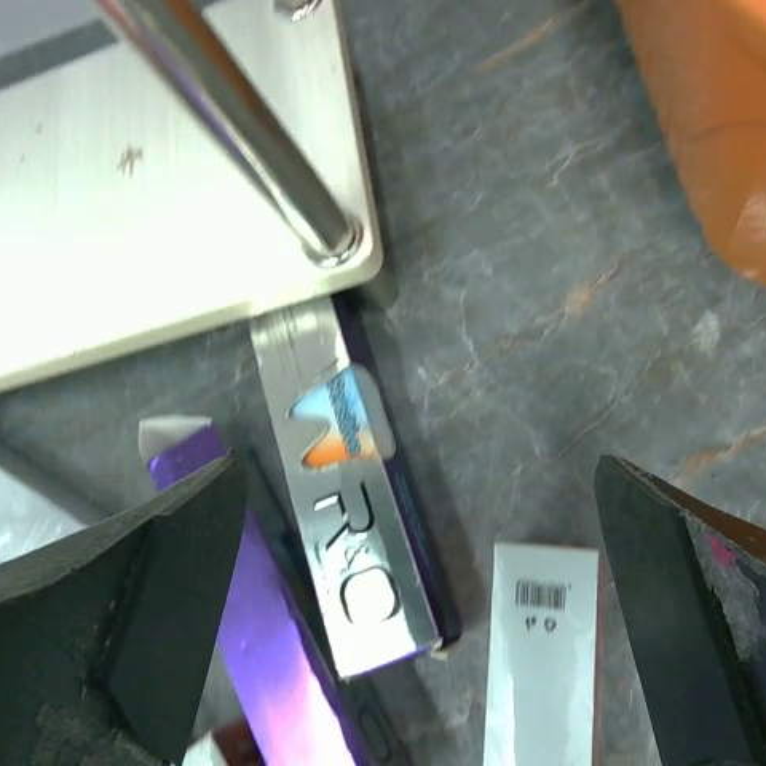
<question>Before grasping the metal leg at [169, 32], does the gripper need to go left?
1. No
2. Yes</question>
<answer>2.</answer>
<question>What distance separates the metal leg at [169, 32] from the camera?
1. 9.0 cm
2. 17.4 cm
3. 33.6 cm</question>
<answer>2.</answer>
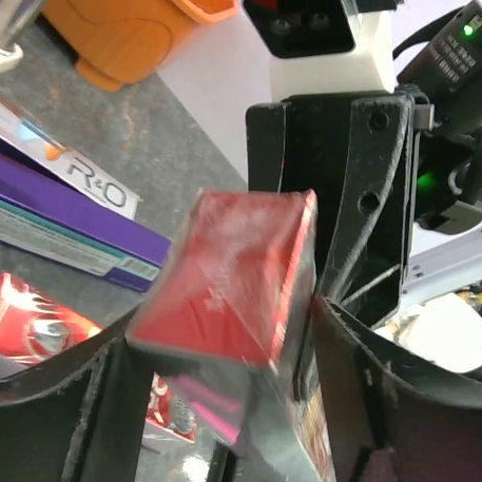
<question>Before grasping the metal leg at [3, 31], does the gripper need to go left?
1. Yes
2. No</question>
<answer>1.</answer>
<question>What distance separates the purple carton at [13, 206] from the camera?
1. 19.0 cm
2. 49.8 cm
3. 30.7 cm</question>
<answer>3.</answer>
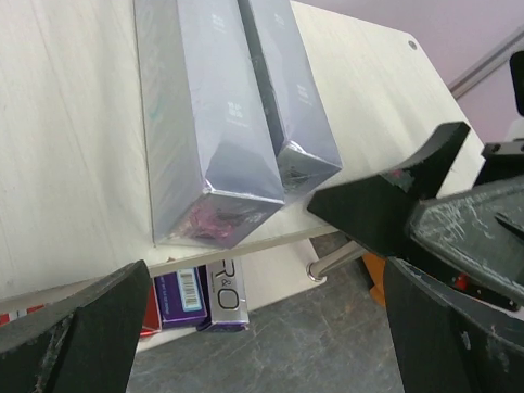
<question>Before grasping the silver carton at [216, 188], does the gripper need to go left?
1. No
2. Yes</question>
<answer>2.</answer>
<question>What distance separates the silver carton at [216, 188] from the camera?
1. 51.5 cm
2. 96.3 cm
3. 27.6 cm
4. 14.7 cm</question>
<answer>4.</answer>
